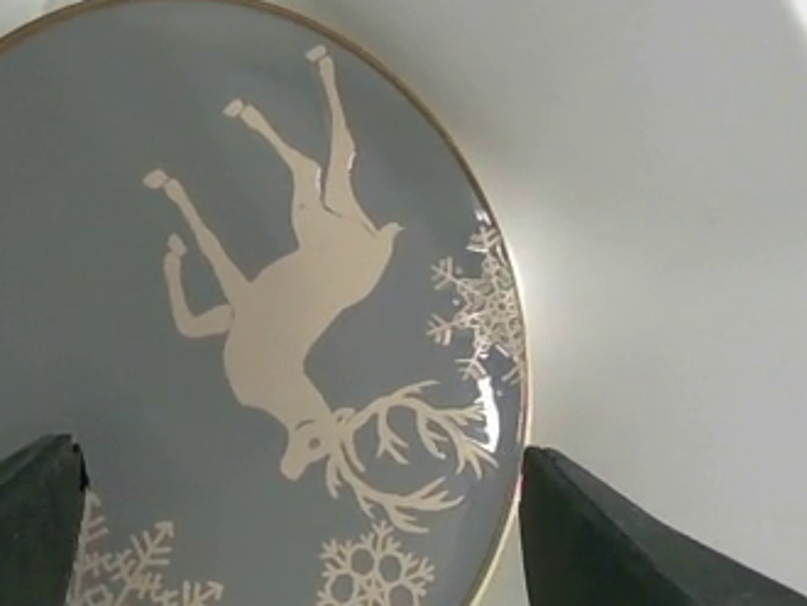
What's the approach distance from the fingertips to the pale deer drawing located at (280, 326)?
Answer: around 0.107 m
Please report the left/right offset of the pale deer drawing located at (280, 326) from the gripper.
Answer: left: 0.013 m
